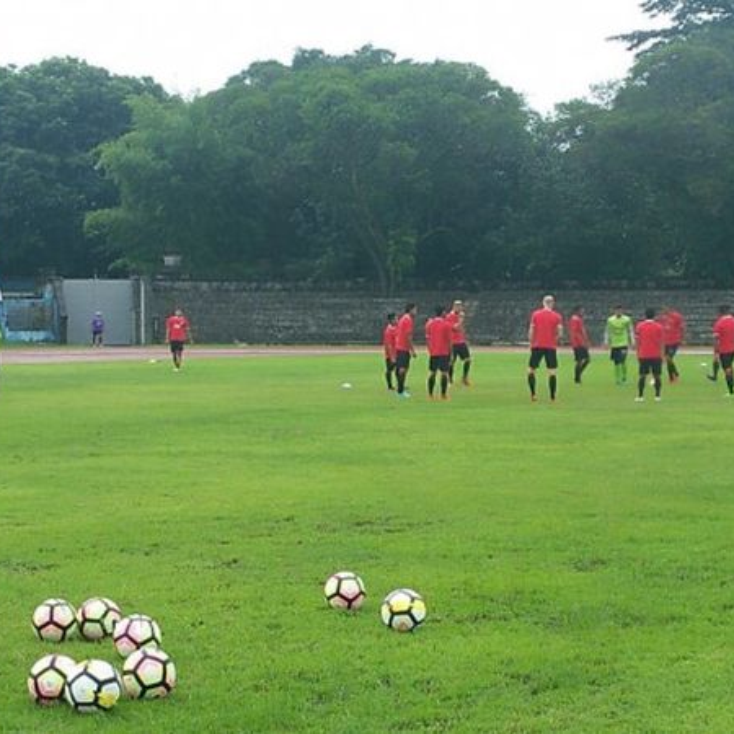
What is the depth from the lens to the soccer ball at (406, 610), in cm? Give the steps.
Opposite edges: (380, 610), (427, 610)
True size parallel to the image plane: about 24.4 cm
Size in pixels = 427 - 380 = 47 px
Focal length: about 1360 px
Distance from the camera = focal length * true size / size in pixels = 1360 * 24.4 / 47 = 706.0 cm
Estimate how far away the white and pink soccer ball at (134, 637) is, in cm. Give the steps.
Opposite edges: (112, 642), (158, 624)
True size parallel to the image plane: about 23.8 cm
Size in pixels = sqrt((158 - 112)^2 + (642 - 624)^2) = 49 px
Distance from the camera = focal length * true size / size in pixels = 1360 * 23.8 / 49 = 660.6 cm
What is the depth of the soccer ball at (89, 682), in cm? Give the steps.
Opposite edges: (63, 692), (122, 692)
True size parallel to the image plane: about 25.0 cm
Size in pixels = 122 - 63 = 59 px
Distance from the camera = focal length * true size / size in pixels = 1360 * 25.0 / 59 = 576.3 cm
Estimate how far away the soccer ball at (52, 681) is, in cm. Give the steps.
Opposite edges: (52, 653), (52, 703)
True size parallel to the image plane: about 21.4 cm
Size in pixels = 703 - 653 = 50 px
Distance from the camera = focal length * true size / size in pixels = 1360 * 21.4 / 50 = 582.1 cm
